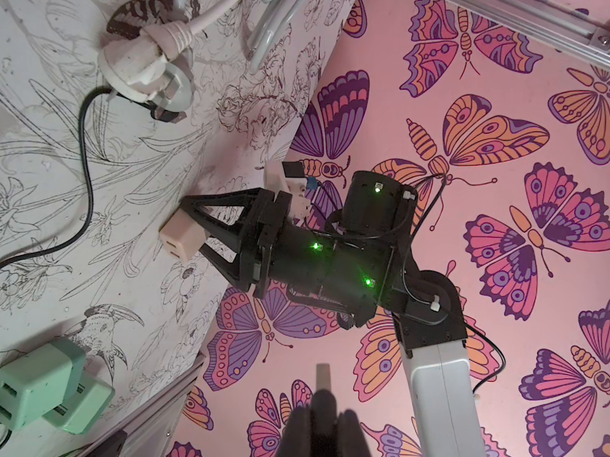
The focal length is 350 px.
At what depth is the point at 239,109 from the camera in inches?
15.07

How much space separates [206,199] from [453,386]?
28.4 cm

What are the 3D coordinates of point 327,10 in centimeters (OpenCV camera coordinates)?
(3.2, -28.0, 48.3)

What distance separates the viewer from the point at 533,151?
55.5cm

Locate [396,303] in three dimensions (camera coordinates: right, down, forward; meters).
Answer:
(0.083, 0.063, 0.312)

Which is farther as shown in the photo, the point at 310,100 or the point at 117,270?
the point at 310,100

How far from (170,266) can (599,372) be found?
0.661m

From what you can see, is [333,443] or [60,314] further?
[60,314]

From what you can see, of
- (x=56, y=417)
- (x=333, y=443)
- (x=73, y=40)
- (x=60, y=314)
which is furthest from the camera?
(x=56, y=417)

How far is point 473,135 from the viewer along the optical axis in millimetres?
573

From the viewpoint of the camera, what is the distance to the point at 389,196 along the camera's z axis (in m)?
0.334

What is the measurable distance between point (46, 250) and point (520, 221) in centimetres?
61.2

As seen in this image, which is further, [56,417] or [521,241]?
[521,241]

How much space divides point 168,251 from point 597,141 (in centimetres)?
64.5

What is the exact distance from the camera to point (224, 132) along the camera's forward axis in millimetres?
373

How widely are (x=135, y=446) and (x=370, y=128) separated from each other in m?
0.589

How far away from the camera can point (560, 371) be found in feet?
1.807

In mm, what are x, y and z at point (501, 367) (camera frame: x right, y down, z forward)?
(327, 216, 568)

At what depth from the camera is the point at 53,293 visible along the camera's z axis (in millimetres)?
259

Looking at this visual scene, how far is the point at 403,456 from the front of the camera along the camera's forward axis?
0.602 metres

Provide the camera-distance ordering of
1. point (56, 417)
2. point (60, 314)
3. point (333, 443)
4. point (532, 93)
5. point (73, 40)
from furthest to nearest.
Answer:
1. point (532, 93)
2. point (56, 417)
3. point (60, 314)
4. point (73, 40)
5. point (333, 443)

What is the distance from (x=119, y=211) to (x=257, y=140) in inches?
8.43

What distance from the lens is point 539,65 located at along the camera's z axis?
55.1 centimetres
